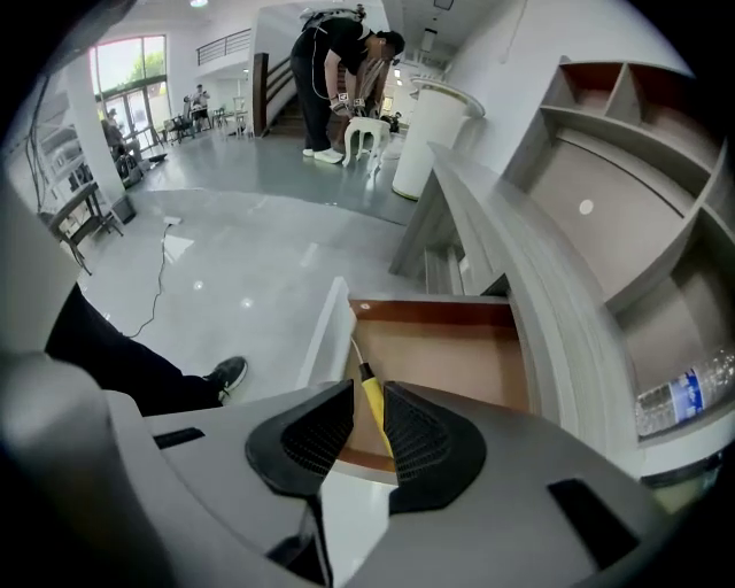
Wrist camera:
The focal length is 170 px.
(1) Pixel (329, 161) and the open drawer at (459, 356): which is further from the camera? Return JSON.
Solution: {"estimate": "pixel (329, 161)"}
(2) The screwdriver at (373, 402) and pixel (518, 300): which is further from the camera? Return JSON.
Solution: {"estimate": "screwdriver at (373, 402)"}
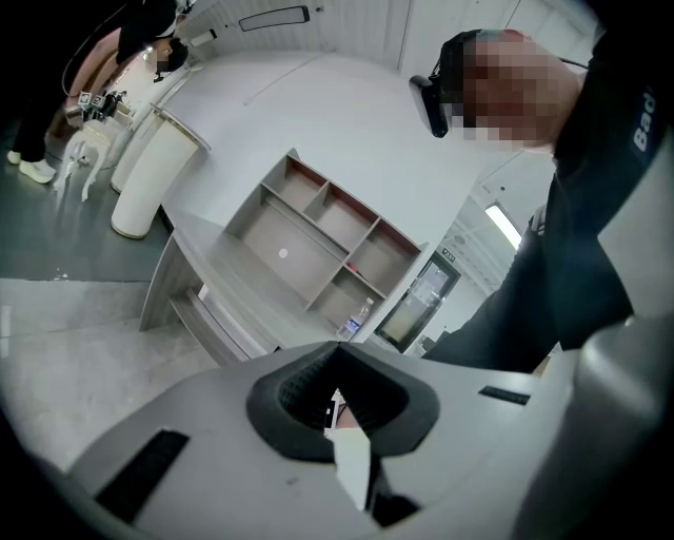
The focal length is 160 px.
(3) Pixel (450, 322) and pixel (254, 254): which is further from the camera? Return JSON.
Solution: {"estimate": "pixel (450, 322)"}
